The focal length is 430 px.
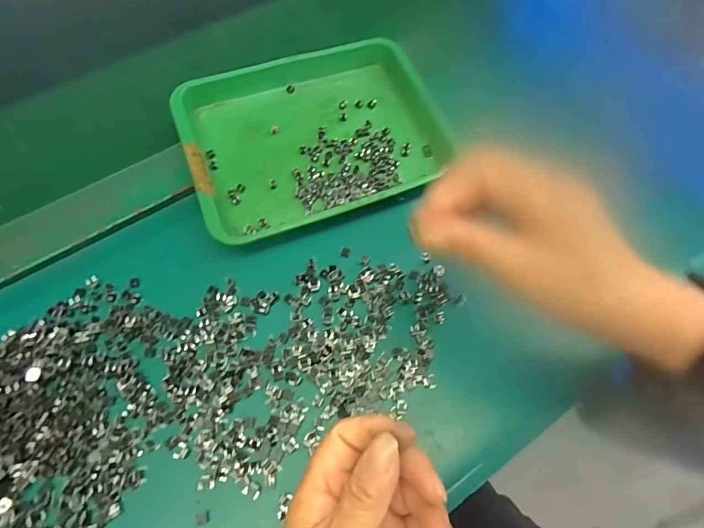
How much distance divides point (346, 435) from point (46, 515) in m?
0.18

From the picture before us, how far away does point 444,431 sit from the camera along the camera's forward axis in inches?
10.98

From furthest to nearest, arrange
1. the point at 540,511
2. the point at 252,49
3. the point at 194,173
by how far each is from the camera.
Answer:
the point at 540,511
the point at 252,49
the point at 194,173

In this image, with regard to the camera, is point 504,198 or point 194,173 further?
point 194,173

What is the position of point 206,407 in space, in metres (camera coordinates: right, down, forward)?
(-0.094, 0.092, 0.280)

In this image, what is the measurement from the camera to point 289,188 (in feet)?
1.19

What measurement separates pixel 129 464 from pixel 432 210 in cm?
23.5

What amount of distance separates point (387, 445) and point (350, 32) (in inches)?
79.65

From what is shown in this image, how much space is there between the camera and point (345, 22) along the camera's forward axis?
188.2cm

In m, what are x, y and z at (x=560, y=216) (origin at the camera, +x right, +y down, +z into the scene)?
(0.093, -0.021, 0.194)

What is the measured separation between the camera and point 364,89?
1.337ft

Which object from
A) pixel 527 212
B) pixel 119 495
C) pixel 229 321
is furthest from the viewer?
pixel 229 321

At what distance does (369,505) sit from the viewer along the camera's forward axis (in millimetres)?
199

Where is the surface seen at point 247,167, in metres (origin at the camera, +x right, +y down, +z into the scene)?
(-0.088, -0.081, 0.367)

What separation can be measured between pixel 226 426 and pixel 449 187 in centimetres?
20.1

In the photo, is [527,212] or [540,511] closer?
[527,212]

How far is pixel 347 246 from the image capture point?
1.118ft

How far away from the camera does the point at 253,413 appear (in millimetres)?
281

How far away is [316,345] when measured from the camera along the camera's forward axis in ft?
0.98

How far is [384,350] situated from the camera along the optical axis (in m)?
0.30

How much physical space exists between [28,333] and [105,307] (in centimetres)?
4.8

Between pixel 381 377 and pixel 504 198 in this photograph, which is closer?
pixel 504 198

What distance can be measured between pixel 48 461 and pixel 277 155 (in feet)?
0.88
